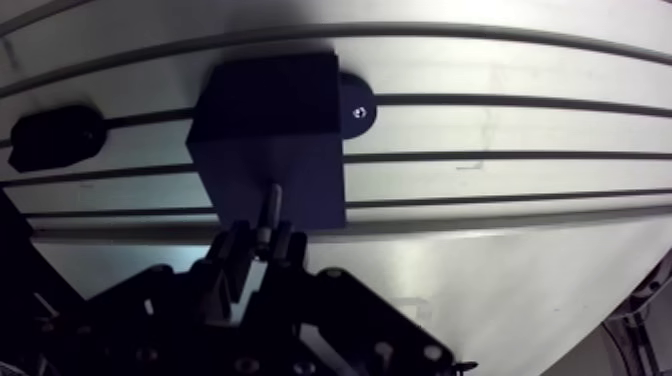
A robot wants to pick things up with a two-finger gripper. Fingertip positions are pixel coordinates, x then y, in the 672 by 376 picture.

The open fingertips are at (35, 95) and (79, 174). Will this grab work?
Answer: Yes

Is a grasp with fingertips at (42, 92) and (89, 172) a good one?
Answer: Yes

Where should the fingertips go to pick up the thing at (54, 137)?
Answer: [[38, 98], [74, 171]]

